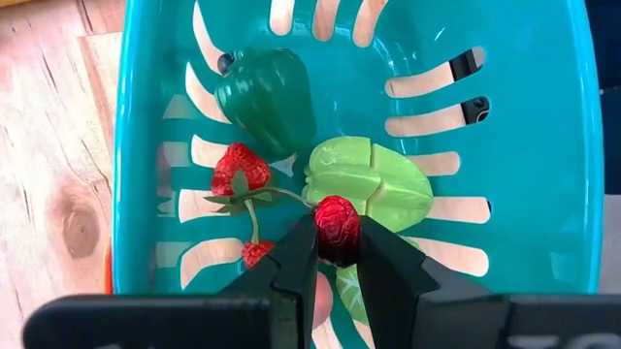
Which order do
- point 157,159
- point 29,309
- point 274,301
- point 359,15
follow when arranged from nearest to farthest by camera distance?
point 274,301 < point 157,159 < point 29,309 < point 359,15

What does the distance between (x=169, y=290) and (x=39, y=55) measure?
0.515ft

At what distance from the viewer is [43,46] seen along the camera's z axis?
0.166m

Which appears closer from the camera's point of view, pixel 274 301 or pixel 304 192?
pixel 274 301

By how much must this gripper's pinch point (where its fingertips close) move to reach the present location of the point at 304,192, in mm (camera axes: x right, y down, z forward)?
(-15, -11, 63)

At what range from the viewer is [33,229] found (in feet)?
0.524

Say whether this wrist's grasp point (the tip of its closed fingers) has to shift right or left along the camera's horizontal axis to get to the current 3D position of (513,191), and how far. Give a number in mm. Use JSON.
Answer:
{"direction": "right", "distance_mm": 84}

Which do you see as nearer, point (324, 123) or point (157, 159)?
point (157, 159)

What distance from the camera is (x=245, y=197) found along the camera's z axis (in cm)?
15.8

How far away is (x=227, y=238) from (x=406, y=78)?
153 mm

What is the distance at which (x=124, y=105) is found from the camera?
79 millimetres

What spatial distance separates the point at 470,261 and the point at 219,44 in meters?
0.177

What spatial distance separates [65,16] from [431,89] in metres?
0.214

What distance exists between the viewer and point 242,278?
0.207ft

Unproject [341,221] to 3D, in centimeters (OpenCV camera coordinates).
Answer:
(0.9, 1.4, 9.8)

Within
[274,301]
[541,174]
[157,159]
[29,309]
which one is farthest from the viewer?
[29,309]

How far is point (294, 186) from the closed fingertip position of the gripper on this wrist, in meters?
0.075

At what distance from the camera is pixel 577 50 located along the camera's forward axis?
4.71 inches

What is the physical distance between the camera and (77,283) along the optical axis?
0.163m

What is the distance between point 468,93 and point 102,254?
0.217 m

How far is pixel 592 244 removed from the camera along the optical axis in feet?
0.375

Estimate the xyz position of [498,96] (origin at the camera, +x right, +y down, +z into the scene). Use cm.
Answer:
(9.2, -4.0, 15.4)

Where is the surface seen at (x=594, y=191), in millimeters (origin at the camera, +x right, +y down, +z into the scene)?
(104, 5, 115)

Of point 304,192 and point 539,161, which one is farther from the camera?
point 304,192

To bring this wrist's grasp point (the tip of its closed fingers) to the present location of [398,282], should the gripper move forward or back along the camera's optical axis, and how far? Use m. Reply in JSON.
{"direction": "back", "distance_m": 0.044}

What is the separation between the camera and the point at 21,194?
0.524ft
